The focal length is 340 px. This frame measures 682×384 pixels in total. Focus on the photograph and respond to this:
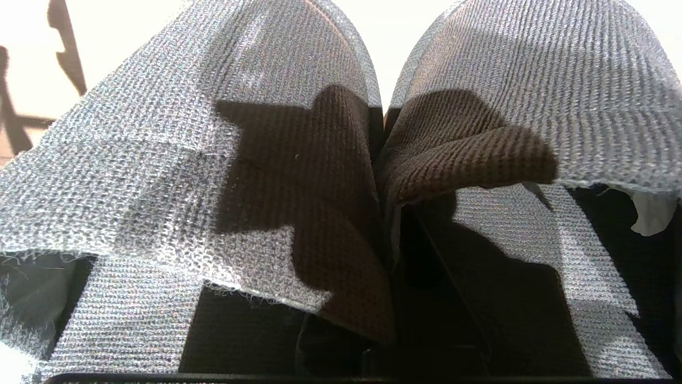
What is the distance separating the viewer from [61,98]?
0.403m
